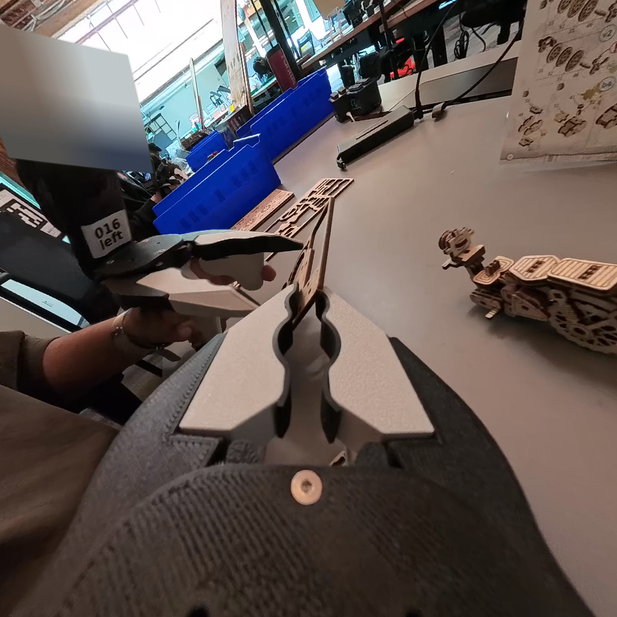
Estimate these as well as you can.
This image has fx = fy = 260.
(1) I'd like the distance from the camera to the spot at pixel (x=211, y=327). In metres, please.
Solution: About 0.19 m
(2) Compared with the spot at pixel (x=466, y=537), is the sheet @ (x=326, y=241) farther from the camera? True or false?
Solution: True
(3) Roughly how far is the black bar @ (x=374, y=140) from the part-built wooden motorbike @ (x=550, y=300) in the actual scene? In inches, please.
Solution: About 17 in
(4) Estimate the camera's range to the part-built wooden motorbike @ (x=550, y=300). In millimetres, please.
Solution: About 136 mm
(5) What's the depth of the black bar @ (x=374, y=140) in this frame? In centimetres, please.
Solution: About 45 cm
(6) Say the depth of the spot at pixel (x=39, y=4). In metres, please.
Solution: About 3.61 m
